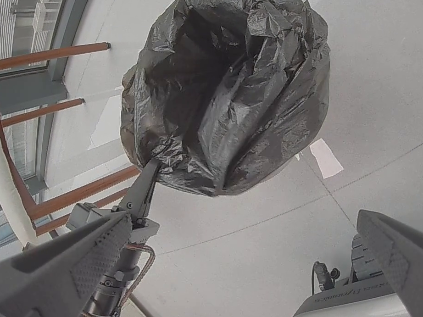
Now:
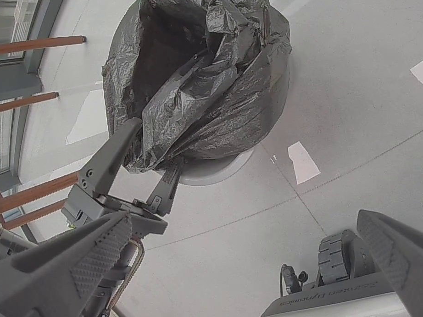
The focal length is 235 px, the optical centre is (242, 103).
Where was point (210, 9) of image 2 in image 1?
[252, 12]
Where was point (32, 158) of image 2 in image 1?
[58, 162]
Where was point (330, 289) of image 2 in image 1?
[364, 285]
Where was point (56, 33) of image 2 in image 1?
[79, 41]
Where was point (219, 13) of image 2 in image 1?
[261, 17]
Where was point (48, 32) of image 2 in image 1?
[71, 40]
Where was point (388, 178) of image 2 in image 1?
[419, 173]
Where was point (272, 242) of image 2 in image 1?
[303, 240]
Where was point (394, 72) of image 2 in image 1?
[422, 67]
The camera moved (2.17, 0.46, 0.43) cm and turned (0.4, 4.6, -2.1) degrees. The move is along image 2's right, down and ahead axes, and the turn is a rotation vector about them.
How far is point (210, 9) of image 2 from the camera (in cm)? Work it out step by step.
Same point in image 1: (252, 12)
Lens distortion: small
Corrected for the turn = (252, 12) rotated by (-0.4, -4.6, 2.1) degrees = (236, 14)
Shift in x = 236 - 210 = 26 px
Pixels from centre = 236 - 242 = -6 px
Depth = (focal length × move right - pixels from centre × move ahead) / shift = (235 × 2.17 - (-6) × 0.43) / 26 = (509.95 - (-2.58)) / 26 = 512.53 / 26 = 19.7 cm
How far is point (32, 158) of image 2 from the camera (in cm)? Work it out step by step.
Same point in image 1: (58, 162)
Lens distortion: too large to triangulate
Depth by eye ≈ 114.8 cm
